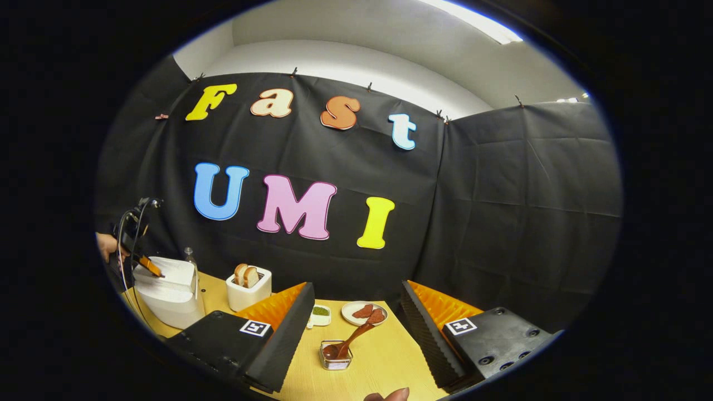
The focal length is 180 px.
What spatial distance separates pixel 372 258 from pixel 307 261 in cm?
33.3

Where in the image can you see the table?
(384, 362)

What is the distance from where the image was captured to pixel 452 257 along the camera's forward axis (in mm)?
815

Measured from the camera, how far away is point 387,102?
102.2 cm

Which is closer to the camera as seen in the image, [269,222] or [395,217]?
[269,222]

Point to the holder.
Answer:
(335, 356)

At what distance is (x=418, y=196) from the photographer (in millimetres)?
1005

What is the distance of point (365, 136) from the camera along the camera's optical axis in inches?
36.81

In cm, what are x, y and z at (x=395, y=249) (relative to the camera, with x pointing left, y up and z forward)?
(-21.3, -28.6, 92.8)

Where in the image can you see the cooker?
(167,292)

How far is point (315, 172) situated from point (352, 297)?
76.5cm

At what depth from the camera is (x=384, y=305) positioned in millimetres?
688

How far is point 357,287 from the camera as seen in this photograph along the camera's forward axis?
0.853 meters

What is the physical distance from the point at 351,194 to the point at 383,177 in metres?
0.212

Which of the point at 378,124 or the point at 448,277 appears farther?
the point at 378,124

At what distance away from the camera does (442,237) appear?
0.927 meters

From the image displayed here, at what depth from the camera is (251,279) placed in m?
0.486

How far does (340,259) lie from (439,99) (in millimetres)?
1892

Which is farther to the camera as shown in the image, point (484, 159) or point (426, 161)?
point (426, 161)

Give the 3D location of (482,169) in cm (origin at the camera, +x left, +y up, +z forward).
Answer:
(-73.1, 22.1, 82.6)
